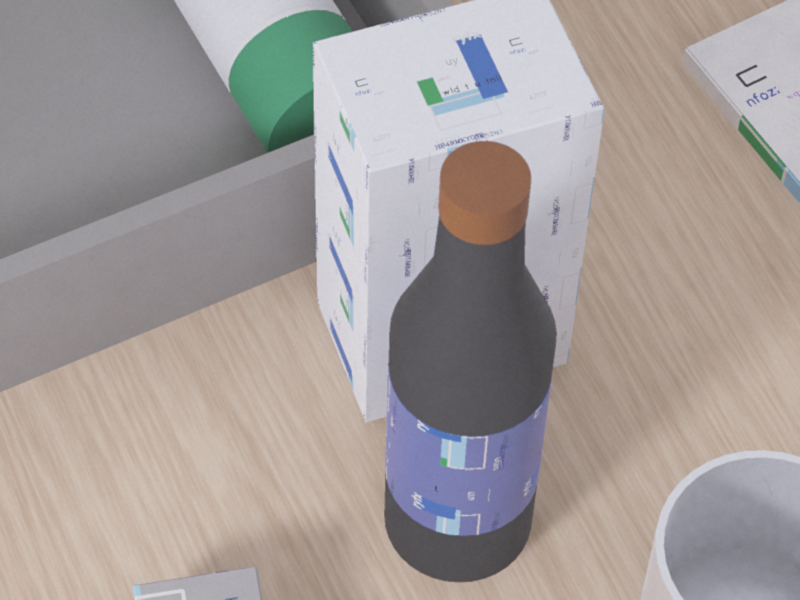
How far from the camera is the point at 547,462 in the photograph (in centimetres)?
99.7

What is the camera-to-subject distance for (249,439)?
100.0 centimetres

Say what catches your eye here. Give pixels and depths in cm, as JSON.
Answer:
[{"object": "bottle", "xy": [469, 378], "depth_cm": 84.4}]

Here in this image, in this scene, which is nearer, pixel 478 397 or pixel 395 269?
pixel 478 397

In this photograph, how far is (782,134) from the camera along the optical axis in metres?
1.079

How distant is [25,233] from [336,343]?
147 millimetres

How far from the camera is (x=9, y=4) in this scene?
3.683 feet

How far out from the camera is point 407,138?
0.868 meters

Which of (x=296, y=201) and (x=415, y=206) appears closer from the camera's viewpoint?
(x=415, y=206)

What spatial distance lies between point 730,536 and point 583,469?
0.069 meters

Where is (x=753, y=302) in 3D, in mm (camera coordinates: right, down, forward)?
(152, 1, 1042)

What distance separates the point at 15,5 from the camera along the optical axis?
1.122 metres

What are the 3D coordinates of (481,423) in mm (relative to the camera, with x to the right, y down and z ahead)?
(29, 44, 862)

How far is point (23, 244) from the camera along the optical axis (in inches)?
41.26

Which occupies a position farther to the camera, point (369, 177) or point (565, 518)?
point (565, 518)

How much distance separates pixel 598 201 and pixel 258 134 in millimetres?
153

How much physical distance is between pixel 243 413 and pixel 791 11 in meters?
0.325

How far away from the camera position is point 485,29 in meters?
0.896
